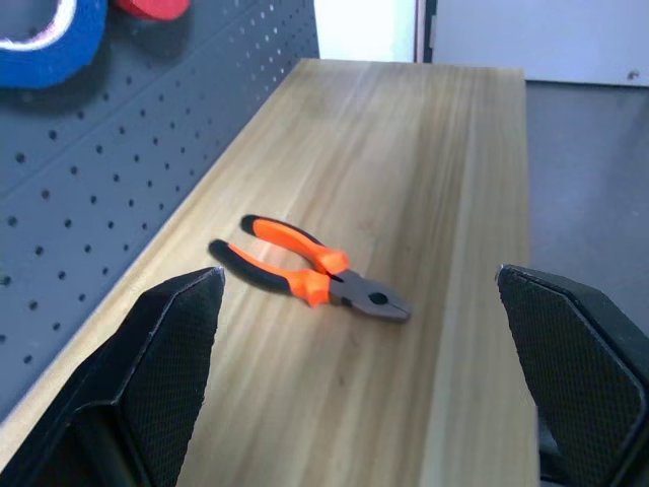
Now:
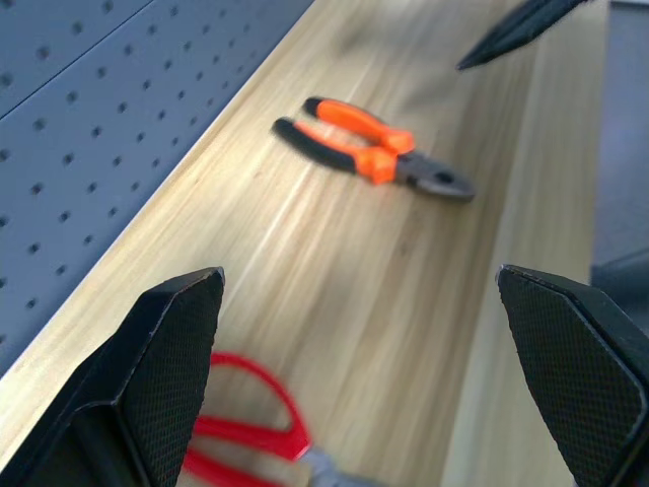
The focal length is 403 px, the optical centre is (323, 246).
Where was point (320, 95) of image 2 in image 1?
[256, 213]
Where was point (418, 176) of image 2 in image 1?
[351, 298]
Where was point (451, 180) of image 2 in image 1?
[385, 300]
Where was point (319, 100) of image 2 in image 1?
[255, 218]
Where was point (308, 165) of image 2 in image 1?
[244, 288]
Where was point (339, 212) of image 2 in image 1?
[274, 340]
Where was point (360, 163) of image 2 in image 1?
[294, 287]
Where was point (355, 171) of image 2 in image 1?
[290, 294]
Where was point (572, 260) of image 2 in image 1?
[515, 380]
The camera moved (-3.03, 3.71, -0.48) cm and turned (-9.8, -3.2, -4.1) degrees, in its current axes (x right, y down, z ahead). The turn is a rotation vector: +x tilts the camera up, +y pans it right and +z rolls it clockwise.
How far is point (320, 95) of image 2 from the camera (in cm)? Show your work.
In image 1: (256, 213)
Lens distortion: small
Corrected for the turn = (256, 213) rotated by (9.8, 3.2, 4.1) degrees = (282, 138)
Disparity in y = 138 − 95 = 43 px
Pixels from centre = 138 − 246 = -108 px
Depth = (focal length × move down − pixels from centre × move ahead) ÷ disparity = (403 × 3.71 − (-108) × (-0.48)) ÷ 43 = (1495.13 − 51.84) ÷ 43 = 1443.29 ÷ 43 = 33.6 cm
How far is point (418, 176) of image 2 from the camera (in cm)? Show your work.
In image 1: (351, 298)
Lens distortion: small
Corrected for the turn = (351, 298) rotated by (9.8, 3.2, 4.1) degrees = (372, 232)
Disparity in y = 232 − 176 = 56 px
Pixels from centre = 232 − 246 = -14 px
Depth = (focal length × move down − pixels from centre × move ahead) ÷ disparity = (403 × 3.71 − (-14) × (-0.48)) ÷ 56 = (1495.13 − 6.72) ÷ 56 = 1488.41 ÷ 56 = 26.6 cm
